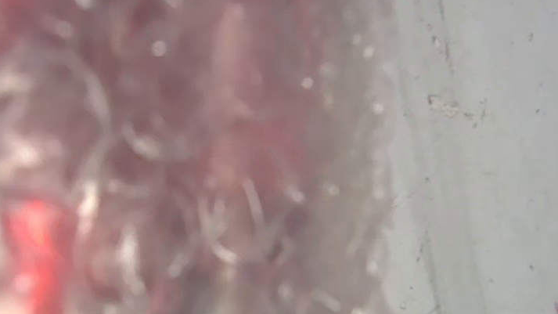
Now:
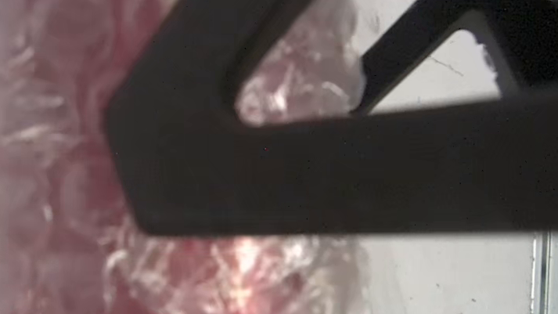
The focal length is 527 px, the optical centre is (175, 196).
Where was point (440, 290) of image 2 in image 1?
[533, 273]
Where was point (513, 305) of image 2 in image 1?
out of view
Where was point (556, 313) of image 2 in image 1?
out of view
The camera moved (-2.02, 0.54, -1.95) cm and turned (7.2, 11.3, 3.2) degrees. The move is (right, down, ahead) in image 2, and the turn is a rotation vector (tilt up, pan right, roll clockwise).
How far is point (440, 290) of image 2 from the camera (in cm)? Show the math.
Same point in image 1: (533, 273)
Lens distortion: small
Without the rotation = (533, 273) rotated by (-7.2, -11.3, -3.2) degrees = (409, 315)
Shift in x = 409 − 440 = -31 px
Pixels from centre = 409 − 175 = 234 px
Depth = (focal length × move right − pixels from centre × move ahead) ÷ shift = (527 × (-2.02) − 234 × (-1.95)) ÷ (-31) = (-1064.54 − (-456.3)) ÷ (-31) = -608.24 ÷ (-31) = 19.6 cm
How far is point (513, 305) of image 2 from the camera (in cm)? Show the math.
Same point in image 1: out of view, so can't triangulate
Depth by eye ≈ 23.3 cm
